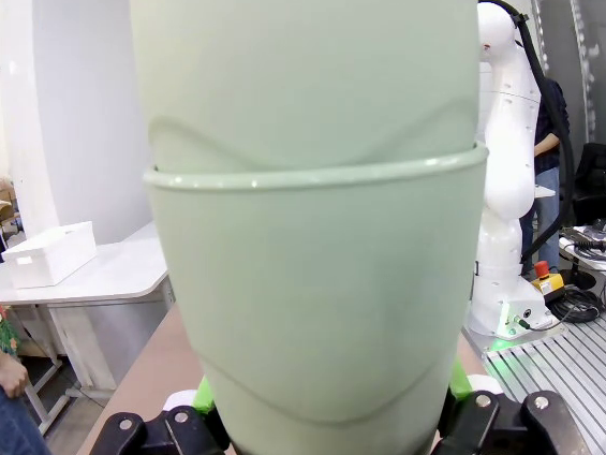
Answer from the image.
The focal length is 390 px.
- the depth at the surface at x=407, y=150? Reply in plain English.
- Looking through the camera, the surface at x=407, y=150 is about 6 cm away.
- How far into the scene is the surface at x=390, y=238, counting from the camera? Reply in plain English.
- From where the picture was taken, the surface at x=390, y=238 is about 6 cm away.
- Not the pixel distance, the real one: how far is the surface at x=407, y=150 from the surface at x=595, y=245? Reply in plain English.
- Taking depth into account, the surface at x=407, y=150 and the surface at x=595, y=245 are 119 cm apart.
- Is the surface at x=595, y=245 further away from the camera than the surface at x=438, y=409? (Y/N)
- Y
